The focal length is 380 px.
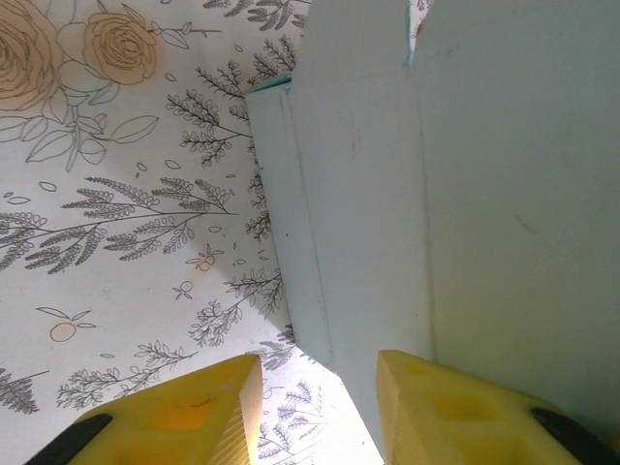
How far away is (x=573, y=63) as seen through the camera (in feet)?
0.146

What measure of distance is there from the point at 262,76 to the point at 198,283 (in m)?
0.108

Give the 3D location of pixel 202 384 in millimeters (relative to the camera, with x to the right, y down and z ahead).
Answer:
(-22, 30, 75)

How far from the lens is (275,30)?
0.624ft

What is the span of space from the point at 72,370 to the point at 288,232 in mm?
108

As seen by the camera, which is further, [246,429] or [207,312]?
[207,312]

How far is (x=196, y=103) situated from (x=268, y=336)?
132 millimetres

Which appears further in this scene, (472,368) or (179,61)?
(179,61)

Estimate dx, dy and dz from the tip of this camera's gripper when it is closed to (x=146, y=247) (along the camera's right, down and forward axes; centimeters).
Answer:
(-7.6, -2.8, 7.3)

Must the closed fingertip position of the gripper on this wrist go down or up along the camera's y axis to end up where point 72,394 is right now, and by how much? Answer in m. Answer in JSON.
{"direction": "down", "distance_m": 0.033}

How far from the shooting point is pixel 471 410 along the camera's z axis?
7.1 cm

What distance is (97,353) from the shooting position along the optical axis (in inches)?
6.32

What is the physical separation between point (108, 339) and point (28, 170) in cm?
7.5

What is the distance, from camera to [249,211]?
0.649 ft

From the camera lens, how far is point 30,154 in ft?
0.442

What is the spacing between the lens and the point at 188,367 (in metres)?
0.189

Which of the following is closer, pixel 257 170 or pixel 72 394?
pixel 72 394

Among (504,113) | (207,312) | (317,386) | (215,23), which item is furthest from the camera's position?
(317,386)

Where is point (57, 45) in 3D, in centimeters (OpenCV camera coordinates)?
(-9.2, -6.8, 13.5)

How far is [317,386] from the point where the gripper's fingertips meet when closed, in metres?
0.174

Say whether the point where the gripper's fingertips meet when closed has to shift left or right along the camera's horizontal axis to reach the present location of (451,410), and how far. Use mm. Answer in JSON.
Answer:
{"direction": "right", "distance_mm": 25}

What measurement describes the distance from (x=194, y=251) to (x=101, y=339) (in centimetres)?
5.4

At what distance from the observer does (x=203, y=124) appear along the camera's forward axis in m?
0.174

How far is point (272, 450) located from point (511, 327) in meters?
0.221

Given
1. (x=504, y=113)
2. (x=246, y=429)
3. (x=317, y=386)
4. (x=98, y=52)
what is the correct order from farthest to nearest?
(x=317, y=386) > (x=98, y=52) > (x=246, y=429) > (x=504, y=113)

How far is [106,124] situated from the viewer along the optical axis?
5.86 inches

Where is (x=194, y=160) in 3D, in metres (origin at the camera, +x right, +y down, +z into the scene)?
(-0.055, -0.034, 0.174)
